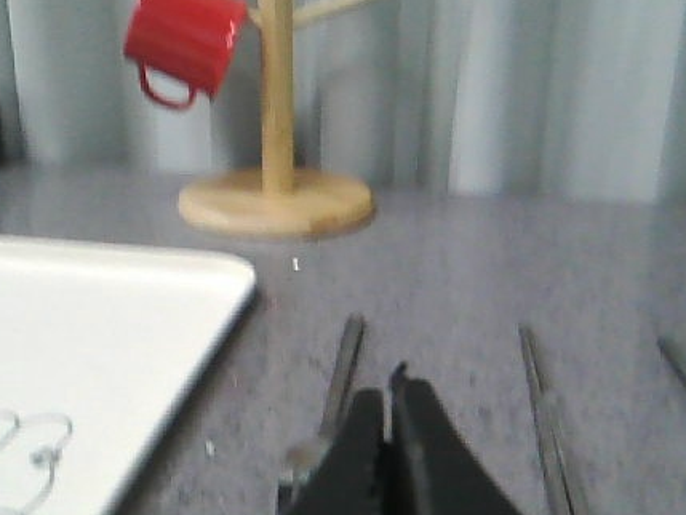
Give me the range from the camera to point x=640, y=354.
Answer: I'd estimate 0.400 m.
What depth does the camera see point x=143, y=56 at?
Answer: Approximately 0.550 m.
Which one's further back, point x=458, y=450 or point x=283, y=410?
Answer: Point x=283, y=410, it's more distant.
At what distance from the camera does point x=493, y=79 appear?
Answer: I'd estimate 0.634 m.
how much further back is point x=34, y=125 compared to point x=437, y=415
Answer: Around 0.614 m deeper.
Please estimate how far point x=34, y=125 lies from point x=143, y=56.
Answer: Close to 0.217 m.
